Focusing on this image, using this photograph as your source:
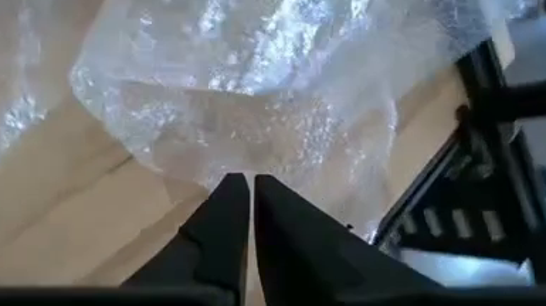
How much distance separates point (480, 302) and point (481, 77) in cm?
61.6

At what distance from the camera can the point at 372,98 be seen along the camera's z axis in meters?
0.467

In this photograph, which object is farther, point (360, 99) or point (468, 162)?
point (468, 162)

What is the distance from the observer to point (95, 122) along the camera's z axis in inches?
10.66

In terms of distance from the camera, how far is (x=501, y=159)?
0.626 metres

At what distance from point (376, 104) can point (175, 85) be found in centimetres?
23.4

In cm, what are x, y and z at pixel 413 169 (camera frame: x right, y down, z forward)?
(14.6, 1.6, 51.4)

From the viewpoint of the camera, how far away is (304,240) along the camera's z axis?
0.075m

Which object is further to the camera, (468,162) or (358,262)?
(468,162)

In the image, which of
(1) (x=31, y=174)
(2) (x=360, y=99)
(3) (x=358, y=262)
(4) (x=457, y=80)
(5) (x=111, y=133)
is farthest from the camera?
(4) (x=457, y=80)

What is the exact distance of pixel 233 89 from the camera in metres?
0.348

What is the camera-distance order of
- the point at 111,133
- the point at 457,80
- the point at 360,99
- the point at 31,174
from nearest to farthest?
the point at 31,174, the point at 111,133, the point at 360,99, the point at 457,80

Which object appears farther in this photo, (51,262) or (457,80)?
(457,80)

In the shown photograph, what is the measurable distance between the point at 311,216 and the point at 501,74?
60.8 centimetres

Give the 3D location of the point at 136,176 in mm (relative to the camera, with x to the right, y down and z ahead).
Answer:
(-88, 15, 289)

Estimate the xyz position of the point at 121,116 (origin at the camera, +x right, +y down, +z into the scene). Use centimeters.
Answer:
(-9.7, -2.3, 28.3)

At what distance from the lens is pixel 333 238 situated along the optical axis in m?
0.076

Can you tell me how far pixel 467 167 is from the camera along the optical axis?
2.161 feet

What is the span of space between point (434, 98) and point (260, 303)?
33.1 centimetres

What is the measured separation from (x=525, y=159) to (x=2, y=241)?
0.625 m

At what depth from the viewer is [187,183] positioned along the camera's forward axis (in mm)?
315

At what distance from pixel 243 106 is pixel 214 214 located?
0.278 metres

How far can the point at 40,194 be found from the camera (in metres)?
0.246
